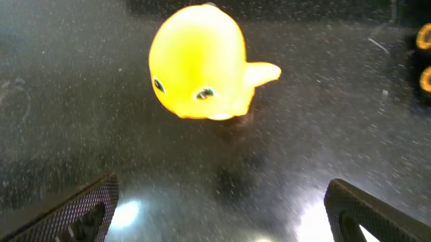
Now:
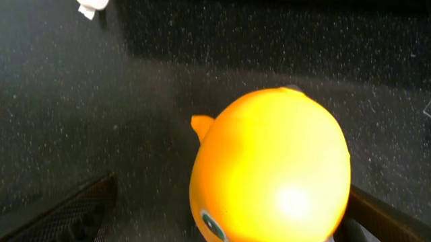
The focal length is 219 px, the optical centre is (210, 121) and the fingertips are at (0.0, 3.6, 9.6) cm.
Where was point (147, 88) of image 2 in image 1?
[142, 37]
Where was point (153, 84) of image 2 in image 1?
[146, 33]
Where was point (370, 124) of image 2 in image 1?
[323, 52]
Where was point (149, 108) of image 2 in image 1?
[145, 53]
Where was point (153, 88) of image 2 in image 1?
[146, 36]
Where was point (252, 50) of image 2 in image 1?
out of view
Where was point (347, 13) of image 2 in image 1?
out of view
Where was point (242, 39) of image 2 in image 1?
out of view
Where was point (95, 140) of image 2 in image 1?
[106, 81]
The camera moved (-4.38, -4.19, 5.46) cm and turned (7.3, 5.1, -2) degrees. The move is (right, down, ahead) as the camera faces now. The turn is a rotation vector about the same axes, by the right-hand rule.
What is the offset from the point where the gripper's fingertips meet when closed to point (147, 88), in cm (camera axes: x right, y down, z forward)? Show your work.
Match in image 1: (142, 37)
Lens distortion: small
With the camera's turn undone = (142, 37) rotated by (-7.3, -5.1, 2) degrees = (126, 63)
Disparity in y = 63 - 88 = -25 px
Pixels from centre = 63 - 121 = -58 px
Depth = (focal length * move down - pixels from centre * move ahead) / disparity = (219 * (-4.19) - (-58) * 5.46) / (-25) = (-917.61 - (-316.68)) / (-25) = -600.93 / (-25) = 24.0 cm
Right of the camera = (x - centre x) * depth / focal length = (147 - 210) * 24.0 / 219 = -6.9 cm
Down from the camera = (y - centre y) * depth / focal length = (88 - 121) * 24.0 / 219 = -3.6 cm
From the fingertips = (right, down, depth) - fingertips = (-6.9, -3.6, 24.0) - (0.0, 3.6, 9.6) = (-6.9, -7.2, 14.4) cm
Would closing now pinch that exact spot? no
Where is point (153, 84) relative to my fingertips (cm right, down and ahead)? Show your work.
Match in image 1: (146, 33)
Lens distortion: small
With the camera's turn undone = (146, 33) rotated by (-7.3, -5.1, 2) degrees = (130, 60)
Disparity in y = 60 - 84 = -24 px
Pixels from centre = 60 - 121 = -61 px
Depth = (focal length * move down - pixels from centre * move ahead) / disparity = (219 * (-4.19) - (-61) * 5.46) / (-24) = (-917.61 - (-333.06)) / (-24) = -584.55 / (-24) = 24.4 cm
Right of the camera = (x - centre x) * depth / focal length = (153 - 210) * 24.4 / 219 = -6.4 cm
Down from the camera = (y - centre y) * depth / focal length = (84 - 121) * 24.4 / 219 = -4.1 cm
From the fingertips = (right, down, depth) - fingertips = (-6.4, -4.1, 24.4) - (0.0, 3.6, 9.6) = (-6.4, -7.7, 14.8) cm
Would closing now pinch that exact spot? no
